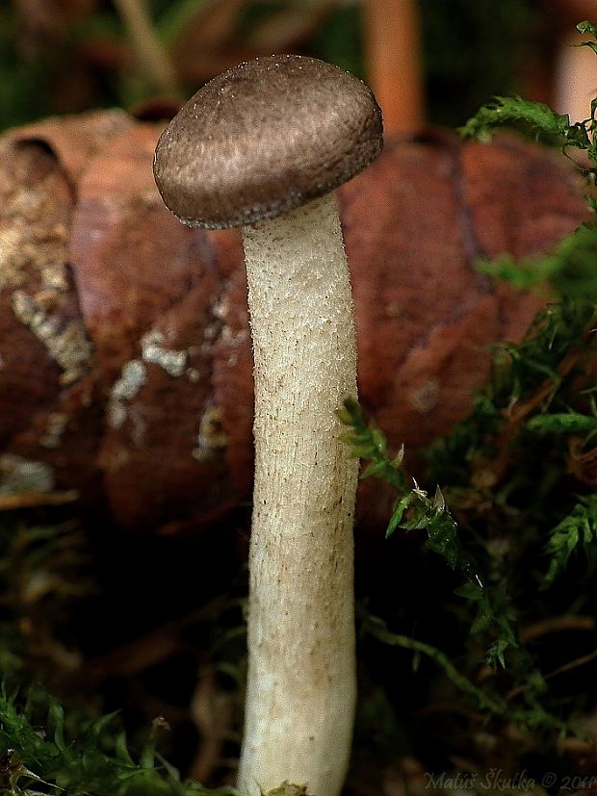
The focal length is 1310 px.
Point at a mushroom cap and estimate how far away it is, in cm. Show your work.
Pixel: (265, 141)
Edges: (157, 184), (373, 97)
Apparent size = sqrt((373 - 157)**2 + (184 - 97)**2) = 233 px
True size ~ 1.6 cm
Depth = focal length * true size / apparent size = 1310 * 1.6 / 233 = 9.0 cm
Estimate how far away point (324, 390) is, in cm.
10.0
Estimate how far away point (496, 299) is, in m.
0.114
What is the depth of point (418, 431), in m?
0.114
